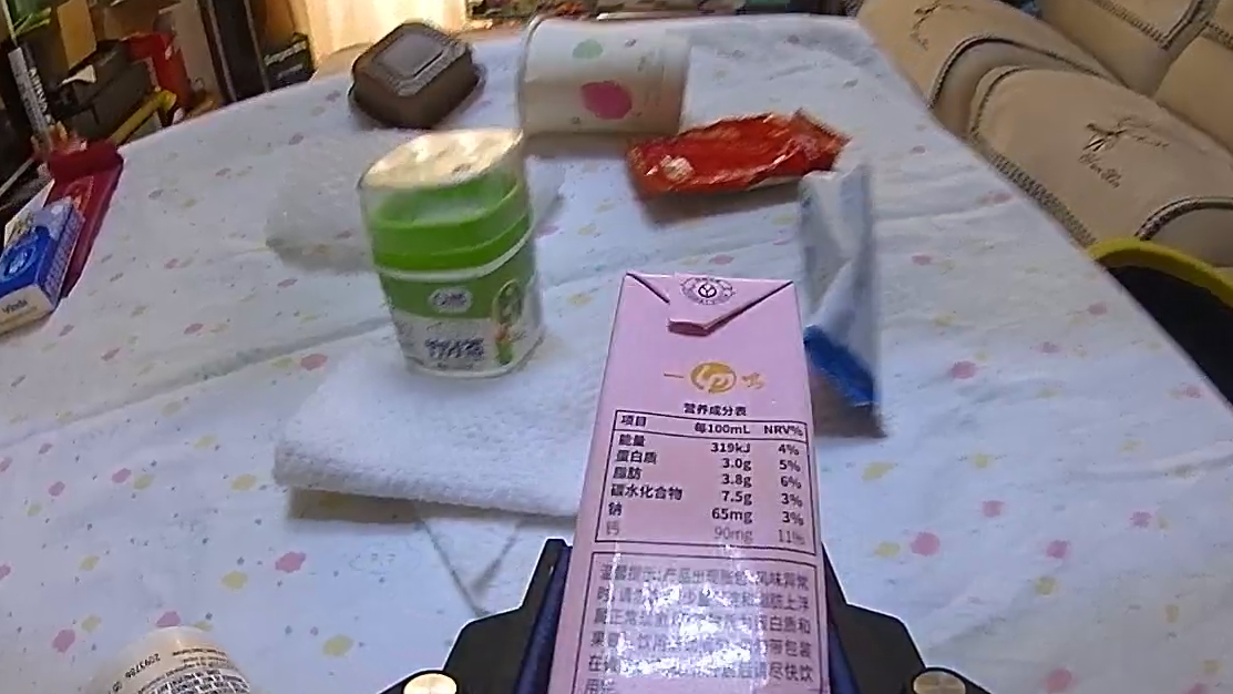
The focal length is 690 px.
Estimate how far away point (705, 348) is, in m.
0.131
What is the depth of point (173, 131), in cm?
33.7
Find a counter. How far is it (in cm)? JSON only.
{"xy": [1068, 466], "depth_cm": 20.9}
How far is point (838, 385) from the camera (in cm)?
21.6
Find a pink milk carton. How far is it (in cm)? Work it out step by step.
Pixel: (697, 554)
Endpoints: (566, 585), (822, 595)
Span in the image = √((822 − 566)² + (595 − 585)²) = 256 px
Physical span ≈ 3.8 cm
Distance = focal length × physical span / span in the image = 690 × 3.8 / 256 = 10.2 cm
